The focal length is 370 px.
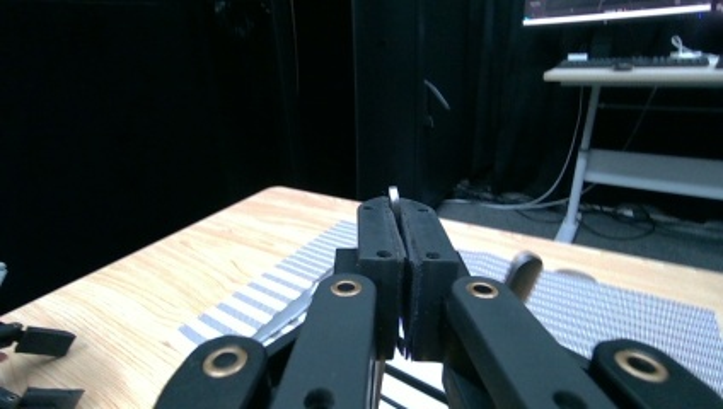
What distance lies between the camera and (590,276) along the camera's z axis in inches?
16.31

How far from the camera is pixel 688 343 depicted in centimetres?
32.1

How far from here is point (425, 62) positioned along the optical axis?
1498 millimetres

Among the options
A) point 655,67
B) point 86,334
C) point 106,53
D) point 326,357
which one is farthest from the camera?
point 655,67

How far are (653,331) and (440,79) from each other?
148.9cm

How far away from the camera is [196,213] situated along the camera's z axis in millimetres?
1455

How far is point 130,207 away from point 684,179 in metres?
2.042

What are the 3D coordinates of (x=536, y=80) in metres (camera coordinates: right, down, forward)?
(0.871, -0.618, 1.818)

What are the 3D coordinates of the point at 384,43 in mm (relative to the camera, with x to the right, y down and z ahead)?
(98, -651, 1477)

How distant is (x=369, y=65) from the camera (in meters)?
1.516

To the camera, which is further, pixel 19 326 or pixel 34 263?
pixel 34 263

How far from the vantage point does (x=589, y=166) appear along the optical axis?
161.2 cm

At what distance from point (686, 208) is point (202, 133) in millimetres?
2134

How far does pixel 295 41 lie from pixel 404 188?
779 mm

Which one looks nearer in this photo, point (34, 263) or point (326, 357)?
point (326, 357)

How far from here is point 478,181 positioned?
221.5 cm

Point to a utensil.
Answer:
(393, 195)

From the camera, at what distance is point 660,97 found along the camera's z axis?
59.97 inches
